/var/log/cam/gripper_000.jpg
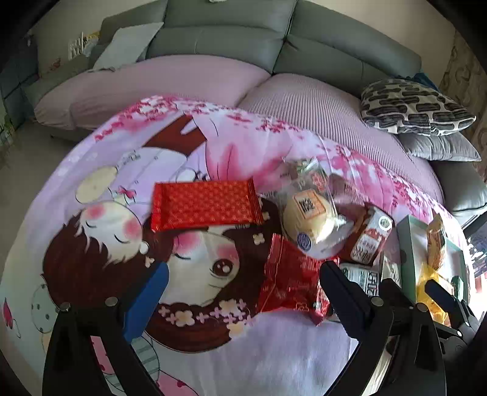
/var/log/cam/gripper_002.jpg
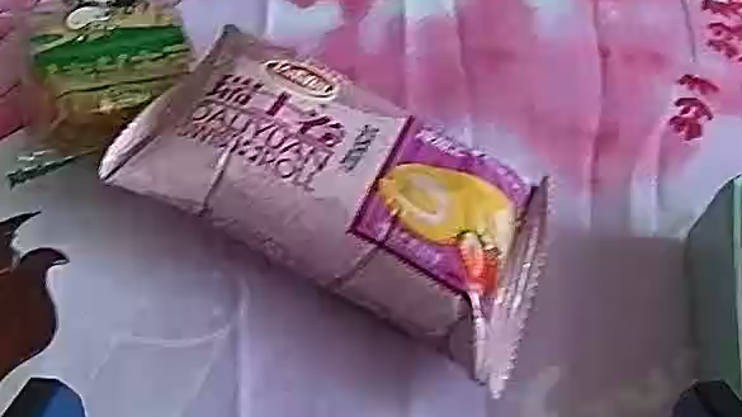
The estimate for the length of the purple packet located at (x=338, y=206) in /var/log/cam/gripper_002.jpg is 0.103 m.
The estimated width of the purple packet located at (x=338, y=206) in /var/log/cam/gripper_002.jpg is 0.048 m.
